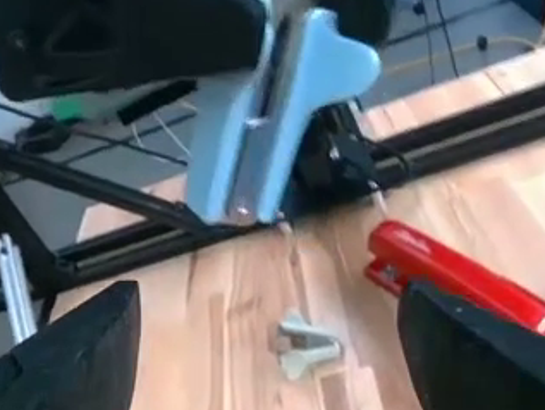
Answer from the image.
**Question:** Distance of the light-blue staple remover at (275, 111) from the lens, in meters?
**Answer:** Close to 0.126 m.

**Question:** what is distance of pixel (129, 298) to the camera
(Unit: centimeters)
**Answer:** 9.4 cm or so.

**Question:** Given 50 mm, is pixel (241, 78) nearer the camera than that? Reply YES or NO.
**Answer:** NO

